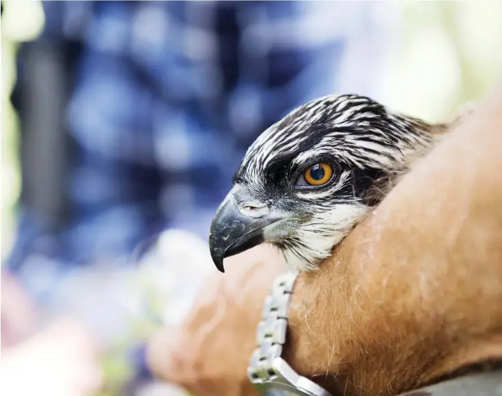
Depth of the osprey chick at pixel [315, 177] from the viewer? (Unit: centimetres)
The camera is 30.3 cm from the osprey chick at pixel [315, 177].
